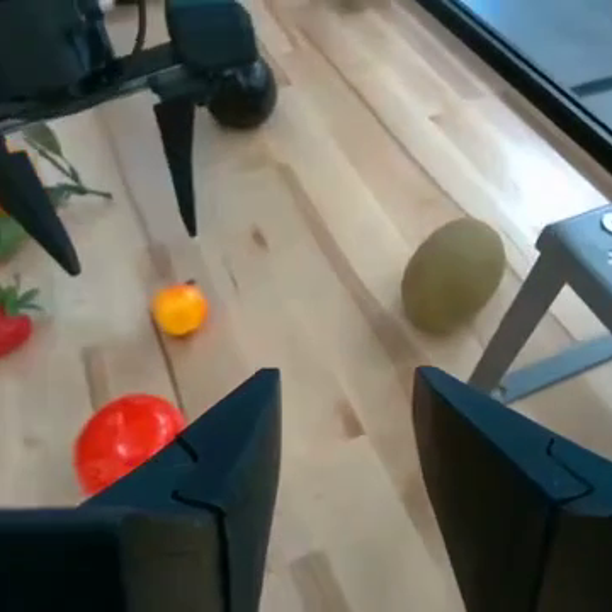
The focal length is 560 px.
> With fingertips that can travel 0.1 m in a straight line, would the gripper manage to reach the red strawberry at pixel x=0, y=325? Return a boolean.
false
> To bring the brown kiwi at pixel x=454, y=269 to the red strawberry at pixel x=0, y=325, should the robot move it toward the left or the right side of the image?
left
